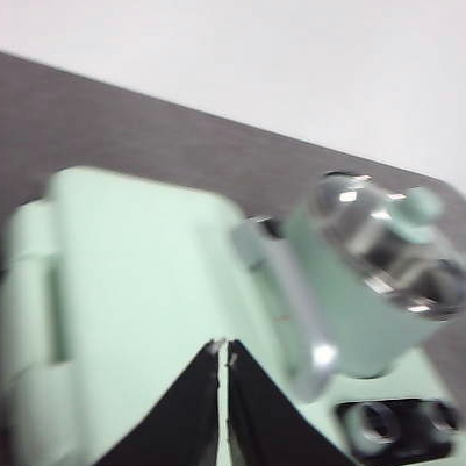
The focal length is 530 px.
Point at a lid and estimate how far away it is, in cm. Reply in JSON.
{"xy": [381, 230], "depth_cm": 42.2}
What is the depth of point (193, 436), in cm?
8.2
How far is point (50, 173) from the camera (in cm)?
52.0
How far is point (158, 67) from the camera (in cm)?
71.5
